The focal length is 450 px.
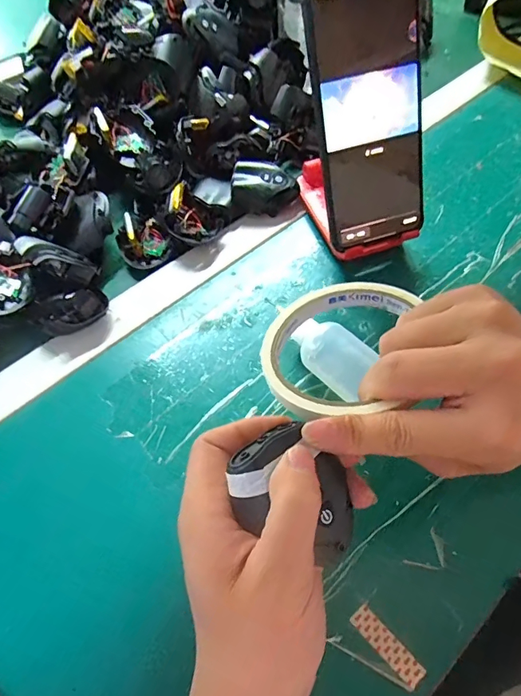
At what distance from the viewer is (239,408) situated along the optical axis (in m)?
0.310

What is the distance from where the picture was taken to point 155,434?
304 mm

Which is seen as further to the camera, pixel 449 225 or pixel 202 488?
pixel 449 225

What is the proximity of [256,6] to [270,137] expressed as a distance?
0.189 metres

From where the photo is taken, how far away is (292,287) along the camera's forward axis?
0.374m

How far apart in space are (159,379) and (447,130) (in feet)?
1.297

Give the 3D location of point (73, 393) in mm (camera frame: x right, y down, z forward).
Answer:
(-132, 35, 326)

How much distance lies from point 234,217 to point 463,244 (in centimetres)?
20.1

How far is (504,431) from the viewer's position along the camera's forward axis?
0.560 ft

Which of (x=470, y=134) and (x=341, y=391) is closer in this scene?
(x=341, y=391)

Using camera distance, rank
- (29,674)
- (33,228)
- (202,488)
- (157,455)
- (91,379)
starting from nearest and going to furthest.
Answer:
(202,488), (29,674), (157,455), (91,379), (33,228)

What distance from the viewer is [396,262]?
0.380 metres

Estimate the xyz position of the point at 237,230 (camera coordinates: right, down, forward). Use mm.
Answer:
(-19, -101, 418)

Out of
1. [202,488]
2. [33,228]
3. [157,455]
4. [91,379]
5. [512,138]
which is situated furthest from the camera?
[512,138]

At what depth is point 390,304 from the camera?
9.76 inches

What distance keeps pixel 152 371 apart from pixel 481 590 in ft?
0.836

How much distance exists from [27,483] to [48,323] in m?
0.118

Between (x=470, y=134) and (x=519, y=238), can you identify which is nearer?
(x=519, y=238)

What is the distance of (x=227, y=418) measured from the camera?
0.307 meters

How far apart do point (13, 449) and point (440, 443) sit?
0.272 m

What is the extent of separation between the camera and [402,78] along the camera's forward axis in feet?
1.062

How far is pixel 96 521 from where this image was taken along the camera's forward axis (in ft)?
0.895

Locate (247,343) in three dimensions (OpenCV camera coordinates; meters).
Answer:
(-0.008, -0.001, 0.345)
